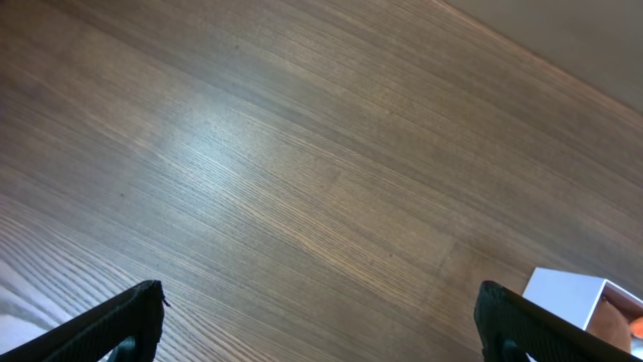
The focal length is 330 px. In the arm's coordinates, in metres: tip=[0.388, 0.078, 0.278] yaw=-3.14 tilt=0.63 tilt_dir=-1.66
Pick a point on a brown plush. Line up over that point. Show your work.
Brown plush: at (608, 327)
Spot straight below the gripper: (304, 252)
Gap right in the image ≈ 0.292 m
Gap up in the image ≈ -0.065 m
Image right, in the arm's axes = (cos(yaw), sin(yaw)) = (cos(-3.14), sin(-3.14)) = (-1.000, -0.002)
Image up, in the arm's axes = (-sin(yaw), cos(yaw)) = (0.002, -1.000)
Move = gap right × image right + gap up × image up = 0.292 × (-1.000, -0.002) + (-0.065) × (0.002, -1.000) = (-0.292, 0.064) m
Goal = tip + move = (0.388, 0.078) + (-0.292, 0.064) = (0.096, 0.142) m
Distance to move = √((-0.292)² + 0.064²) = 0.299 m
Lined up before the move (within 0.02 m)? 0.299 ≥ 0.02, so no
